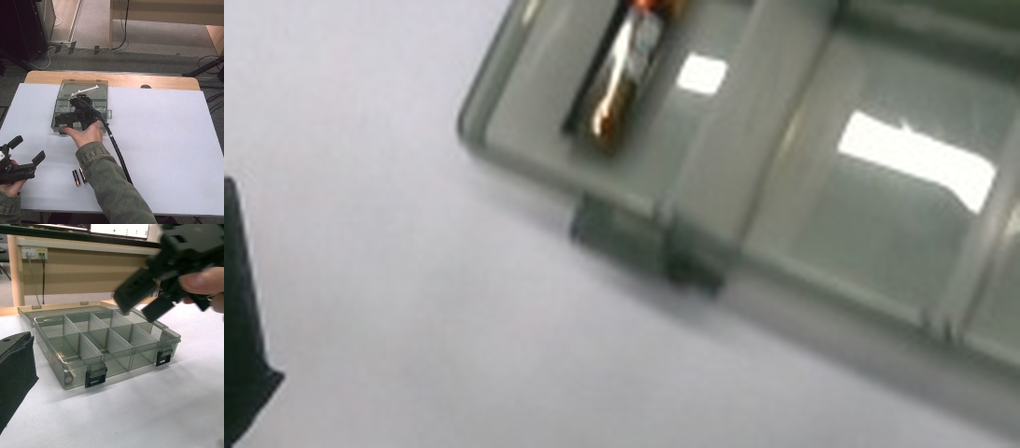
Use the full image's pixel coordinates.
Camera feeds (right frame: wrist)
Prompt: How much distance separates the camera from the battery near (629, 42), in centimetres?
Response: 19.3 cm

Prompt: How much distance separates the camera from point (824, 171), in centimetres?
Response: 18.6 cm

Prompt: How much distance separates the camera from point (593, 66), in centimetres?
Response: 19.5 cm

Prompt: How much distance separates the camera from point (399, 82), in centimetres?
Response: 23.8 cm

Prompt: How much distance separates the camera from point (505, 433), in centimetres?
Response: 20.5 cm

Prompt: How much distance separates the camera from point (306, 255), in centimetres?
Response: 23.9 cm

